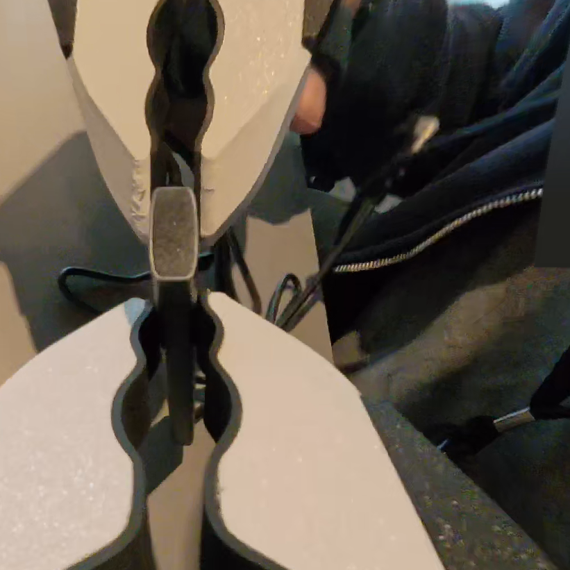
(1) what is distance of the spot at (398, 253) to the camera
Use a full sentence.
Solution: From where the picture was taken, the spot at (398, 253) is about 29.3 cm away.
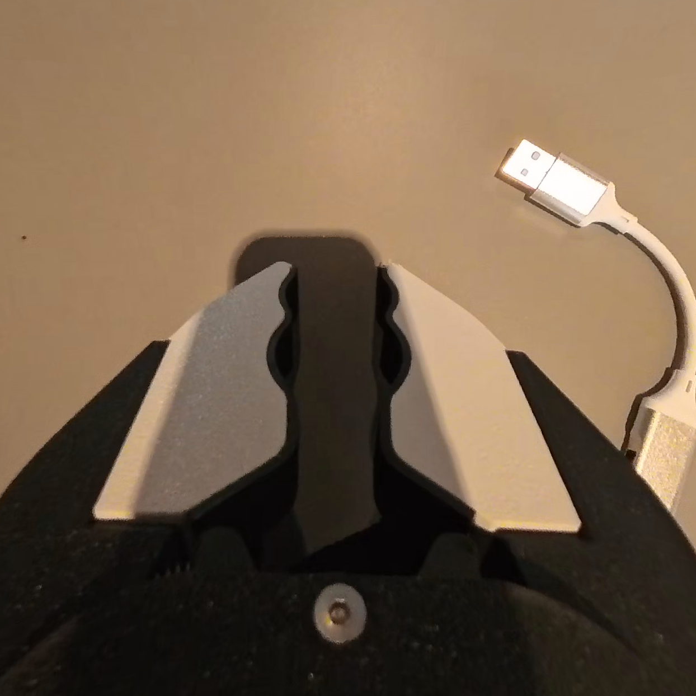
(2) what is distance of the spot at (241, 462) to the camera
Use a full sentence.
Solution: From where the picture was taken, the spot at (241, 462) is about 7.2 cm away.
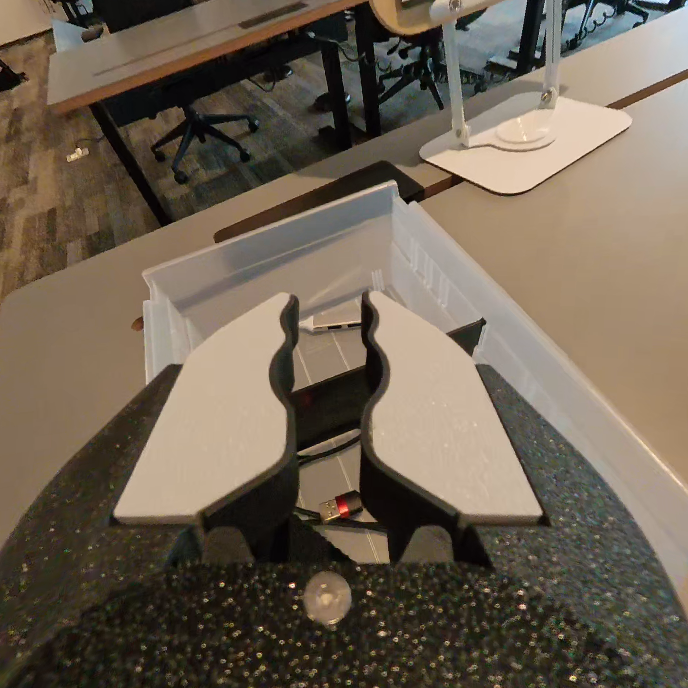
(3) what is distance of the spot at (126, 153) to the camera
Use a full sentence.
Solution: From where the picture was taken, the spot at (126, 153) is about 163.8 cm away.
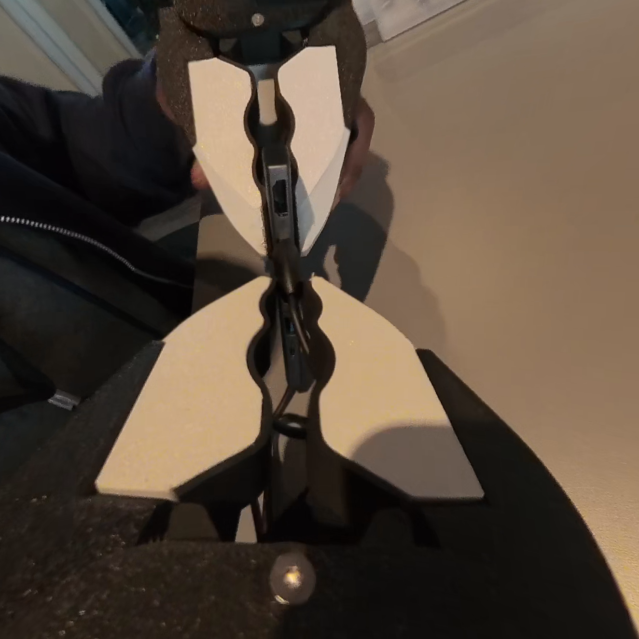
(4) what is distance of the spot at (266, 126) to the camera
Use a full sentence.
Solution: From where the picture was taken, the spot at (266, 126) is about 20.3 cm away.
